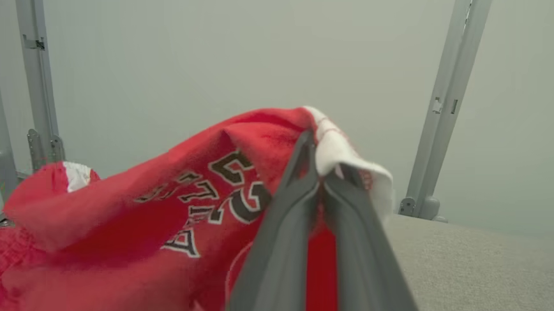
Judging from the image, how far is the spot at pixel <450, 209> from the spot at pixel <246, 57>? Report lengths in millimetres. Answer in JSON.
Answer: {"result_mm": 637}
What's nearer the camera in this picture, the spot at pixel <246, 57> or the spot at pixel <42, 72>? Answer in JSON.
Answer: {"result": "spot at pixel <246, 57>"}
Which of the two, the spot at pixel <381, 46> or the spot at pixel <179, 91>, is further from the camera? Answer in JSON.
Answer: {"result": "spot at pixel <179, 91>"}
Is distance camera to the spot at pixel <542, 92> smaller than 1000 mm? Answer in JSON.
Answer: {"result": true}
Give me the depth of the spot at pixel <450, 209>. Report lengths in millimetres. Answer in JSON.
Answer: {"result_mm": 769}
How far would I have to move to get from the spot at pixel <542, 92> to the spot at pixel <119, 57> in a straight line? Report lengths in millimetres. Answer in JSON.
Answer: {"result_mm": 999}
